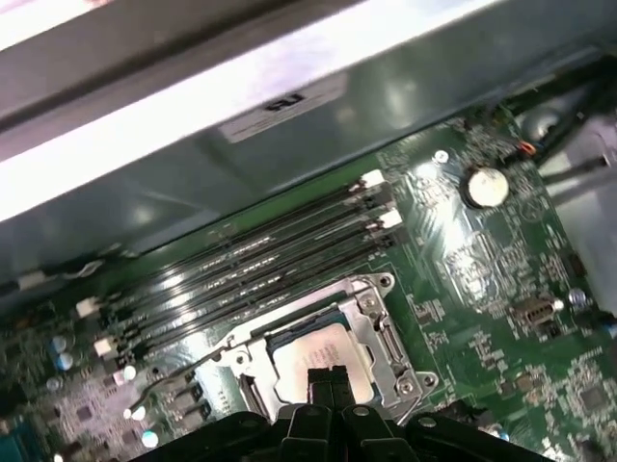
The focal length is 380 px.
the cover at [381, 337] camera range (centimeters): 18.9
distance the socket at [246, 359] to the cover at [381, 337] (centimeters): 6.8
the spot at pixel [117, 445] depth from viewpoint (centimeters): 19.4
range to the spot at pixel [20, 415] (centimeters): 19.3
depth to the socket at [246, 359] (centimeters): 18.9
